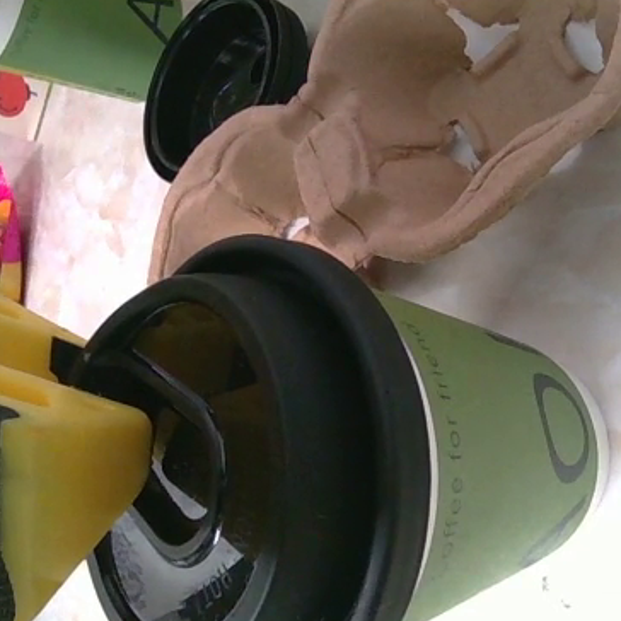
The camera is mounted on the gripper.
(1) In the photo, do the fingertips sit to the right or to the left of the lid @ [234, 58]?
A: left
B: right
Solution: B
(2) Vertically in the image, from the brown cardboard cup carrier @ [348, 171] to the lid: up or down?
A: down
B: up
Solution: B
(3) Is the lid closer to the camera than the brown cardboard cup carrier? Pick closer if so, farther if not.
A: closer
B: farther
Solution: B
(4) Pretend the robot grabs the brown cardboard cup carrier and brings it to the lid. Does the gripper carry it left or right in the frame?
A: right
B: left
Solution: B
